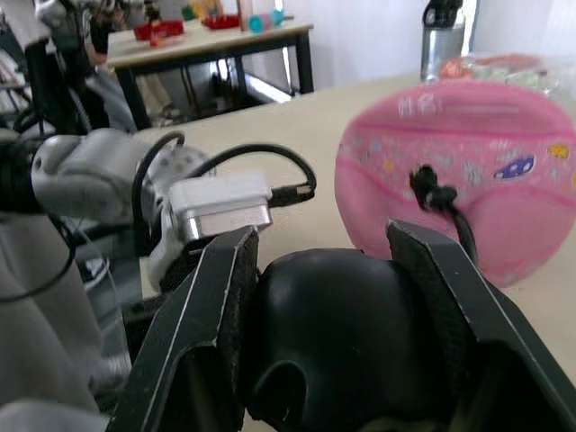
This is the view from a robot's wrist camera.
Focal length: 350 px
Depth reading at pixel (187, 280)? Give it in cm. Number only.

6.9

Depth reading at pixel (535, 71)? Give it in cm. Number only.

55.8

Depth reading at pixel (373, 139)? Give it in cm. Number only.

28.0

